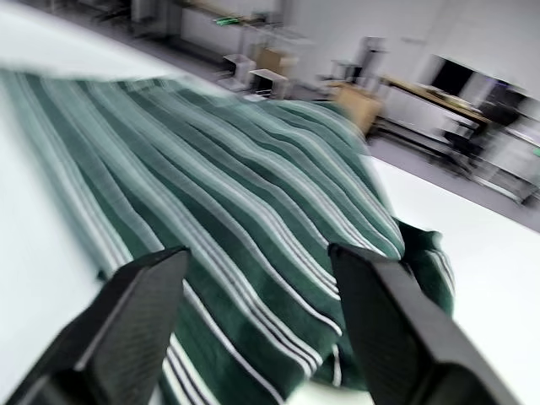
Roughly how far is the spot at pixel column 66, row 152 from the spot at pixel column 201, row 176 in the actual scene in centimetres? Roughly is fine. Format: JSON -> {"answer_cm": 11}
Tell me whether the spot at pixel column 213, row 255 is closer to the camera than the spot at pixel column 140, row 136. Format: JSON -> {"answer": true}
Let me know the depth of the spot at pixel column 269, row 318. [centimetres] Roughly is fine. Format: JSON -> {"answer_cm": 15}
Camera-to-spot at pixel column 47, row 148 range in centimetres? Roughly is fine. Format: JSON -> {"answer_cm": 21}
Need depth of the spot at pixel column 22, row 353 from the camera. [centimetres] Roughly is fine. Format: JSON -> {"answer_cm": 12}
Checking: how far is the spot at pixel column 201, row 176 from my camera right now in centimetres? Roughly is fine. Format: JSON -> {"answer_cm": 21}
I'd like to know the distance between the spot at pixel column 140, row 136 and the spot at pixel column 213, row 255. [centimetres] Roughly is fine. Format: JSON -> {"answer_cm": 15}
